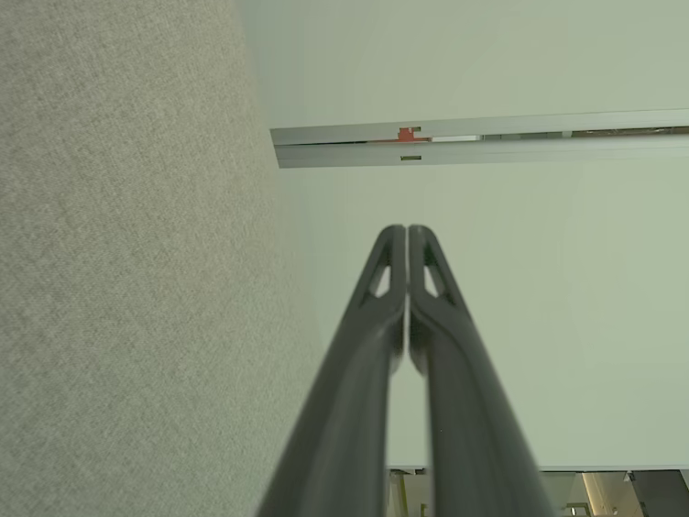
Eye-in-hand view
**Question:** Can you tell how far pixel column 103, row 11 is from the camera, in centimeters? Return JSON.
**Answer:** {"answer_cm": 20.1}

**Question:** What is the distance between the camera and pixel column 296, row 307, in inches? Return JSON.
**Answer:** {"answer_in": 18.9}

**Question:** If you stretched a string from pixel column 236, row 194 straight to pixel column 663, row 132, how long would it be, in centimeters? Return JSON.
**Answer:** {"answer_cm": 69.4}

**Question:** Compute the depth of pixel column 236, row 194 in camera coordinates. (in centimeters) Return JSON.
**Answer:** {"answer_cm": 33.6}

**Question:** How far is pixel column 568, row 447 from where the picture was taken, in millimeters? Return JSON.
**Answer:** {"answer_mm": 1169}

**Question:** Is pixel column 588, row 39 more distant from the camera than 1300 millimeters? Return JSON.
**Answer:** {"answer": false}

